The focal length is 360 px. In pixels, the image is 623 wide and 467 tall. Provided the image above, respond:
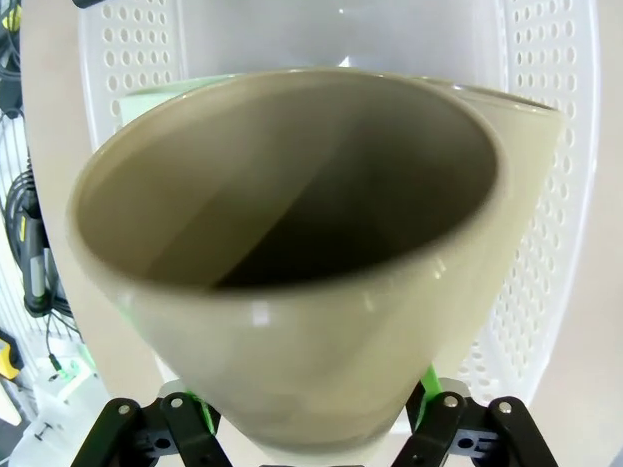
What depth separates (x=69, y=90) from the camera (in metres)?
0.216

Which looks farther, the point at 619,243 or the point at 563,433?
the point at 563,433

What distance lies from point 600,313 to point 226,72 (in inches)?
12.51

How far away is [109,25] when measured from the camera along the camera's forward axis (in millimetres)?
127

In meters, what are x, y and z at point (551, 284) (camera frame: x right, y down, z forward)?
(0.113, 0.023, 0.145)

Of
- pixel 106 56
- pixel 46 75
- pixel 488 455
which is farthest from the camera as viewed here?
pixel 46 75

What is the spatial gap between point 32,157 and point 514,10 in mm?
362

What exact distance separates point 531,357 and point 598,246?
0.110m

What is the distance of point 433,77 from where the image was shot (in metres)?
0.186

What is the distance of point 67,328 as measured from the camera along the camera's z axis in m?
0.499

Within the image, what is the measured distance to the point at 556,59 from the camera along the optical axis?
12.3 cm

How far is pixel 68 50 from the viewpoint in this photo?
20.5 cm

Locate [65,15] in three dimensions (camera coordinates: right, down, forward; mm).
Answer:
(-187, -168, 196)

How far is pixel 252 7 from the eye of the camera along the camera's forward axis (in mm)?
185

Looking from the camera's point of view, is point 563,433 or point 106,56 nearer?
point 106,56

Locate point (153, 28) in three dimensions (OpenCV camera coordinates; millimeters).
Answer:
(-85, -111, 163)

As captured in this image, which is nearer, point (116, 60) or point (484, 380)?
point (116, 60)

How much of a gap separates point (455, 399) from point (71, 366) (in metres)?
0.618

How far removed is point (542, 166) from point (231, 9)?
7.49 inches

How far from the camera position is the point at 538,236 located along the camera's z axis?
16.0 cm

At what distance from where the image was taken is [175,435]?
8.1 centimetres

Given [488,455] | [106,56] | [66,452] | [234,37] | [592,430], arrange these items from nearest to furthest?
[488,455] < [106,56] < [234,37] < [592,430] < [66,452]

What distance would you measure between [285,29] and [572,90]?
0.154 meters
